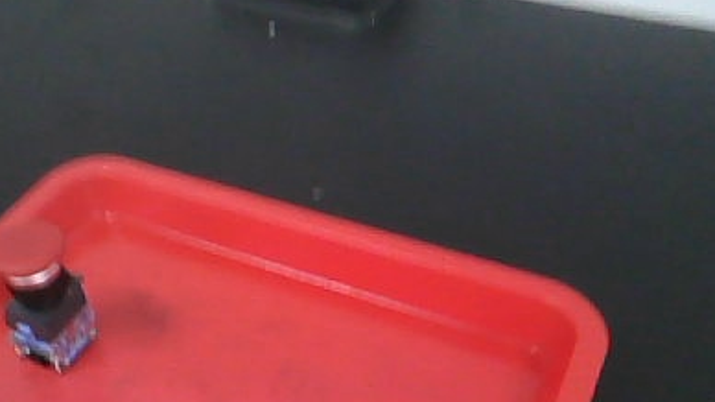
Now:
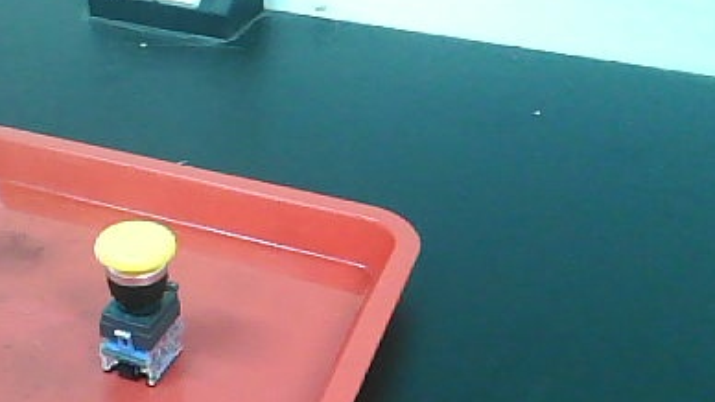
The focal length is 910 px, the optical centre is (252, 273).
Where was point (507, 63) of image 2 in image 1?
[699, 52]
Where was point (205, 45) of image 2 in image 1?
[341, 30]
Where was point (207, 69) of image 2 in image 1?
[344, 64]
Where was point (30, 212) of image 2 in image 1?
[155, 262]
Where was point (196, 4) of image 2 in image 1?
out of view
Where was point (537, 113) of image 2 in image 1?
out of view
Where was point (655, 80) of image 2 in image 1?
out of view
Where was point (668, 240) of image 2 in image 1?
out of view
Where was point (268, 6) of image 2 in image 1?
out of view
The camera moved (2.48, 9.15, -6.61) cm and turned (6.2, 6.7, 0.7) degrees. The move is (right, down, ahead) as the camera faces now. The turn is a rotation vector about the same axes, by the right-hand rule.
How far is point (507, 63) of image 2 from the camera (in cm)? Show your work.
Match in image 1: (699, 52)
Lens distortion: small
Without the rotation = (699, 52) rotated by (-6.2, -6.7, -0.7) degrees = (564, 158)
Parallax in y = 158 - 63 = 95 px
Pixels from centre = 158 - 273 = -115 px
Depth = (focal length * move down - pixels from centre * move ahead) / parallax = (910 * 9.15 - (-115) * (-6.61)) / 95 = (8326.5 - 760.15) / 95 = 7566.35 / 95 = 79.6 cm
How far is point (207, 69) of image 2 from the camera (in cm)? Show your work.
Match in image 1: (344, 64)
Lens distortion: small
Without the rotation = (344, 64) rotated by (-6.2, -6.7, -0.7) degrees = (235, 166)
Parallax in y = 166 - 69 = 97 px
Pixels from centre = 166 - 273 = -107 px
Depth = (focal length * move down - pixels from centre * move ahead) / parallax = (910 * 9.15 - (-107) * (-6.61)) / 97 = (8326.5 - 707.27) / 97 = 7619.23 / 97 = 78.5 cm
